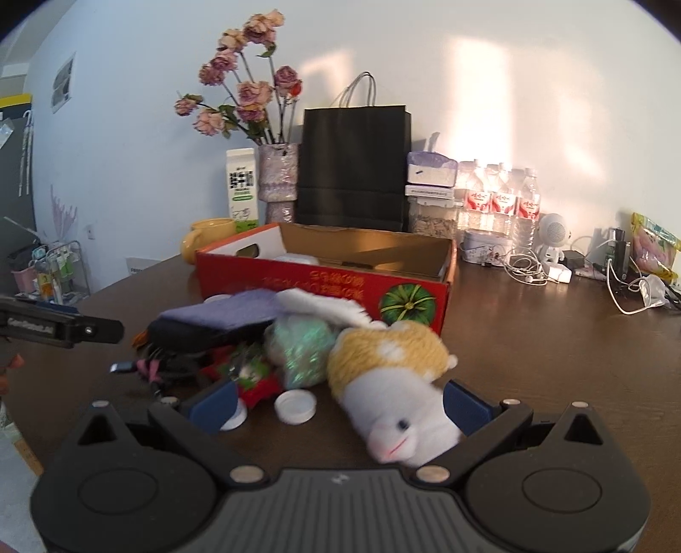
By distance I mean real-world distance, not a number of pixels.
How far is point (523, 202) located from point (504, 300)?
1.073 ft

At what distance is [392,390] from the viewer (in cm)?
19.0

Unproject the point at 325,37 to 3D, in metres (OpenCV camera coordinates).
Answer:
(-0.044, -0.736, 0.629)

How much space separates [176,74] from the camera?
0.80 m

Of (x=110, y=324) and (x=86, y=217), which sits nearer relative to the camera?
(x=110, y=324)

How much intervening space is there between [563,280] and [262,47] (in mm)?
1010

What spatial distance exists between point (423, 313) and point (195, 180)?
967mm

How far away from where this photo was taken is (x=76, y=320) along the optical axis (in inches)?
6.42

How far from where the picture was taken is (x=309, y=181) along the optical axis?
71.1 cm

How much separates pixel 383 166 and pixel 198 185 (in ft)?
2.19

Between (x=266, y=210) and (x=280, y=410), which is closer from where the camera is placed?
(x=280, y=410)

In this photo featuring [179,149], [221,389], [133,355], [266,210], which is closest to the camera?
[221,389]

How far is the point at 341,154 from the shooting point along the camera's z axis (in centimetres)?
66.4

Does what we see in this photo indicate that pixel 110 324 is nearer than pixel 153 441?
No

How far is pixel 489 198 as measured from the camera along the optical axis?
25.32 inches

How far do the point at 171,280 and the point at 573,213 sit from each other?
90.8cm

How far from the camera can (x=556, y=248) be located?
2.032 ft

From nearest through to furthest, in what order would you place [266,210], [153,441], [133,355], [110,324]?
[153,441] → [110,324] → [133,355] → [266,210]

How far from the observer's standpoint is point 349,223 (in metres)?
0.71

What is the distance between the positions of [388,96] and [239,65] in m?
0.48

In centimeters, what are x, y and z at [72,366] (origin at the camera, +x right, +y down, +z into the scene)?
(-30.7, 6.8, 25.9)

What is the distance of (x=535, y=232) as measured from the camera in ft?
2.10

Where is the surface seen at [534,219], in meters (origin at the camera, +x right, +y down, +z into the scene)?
(0.448, -0.203, 0.618)
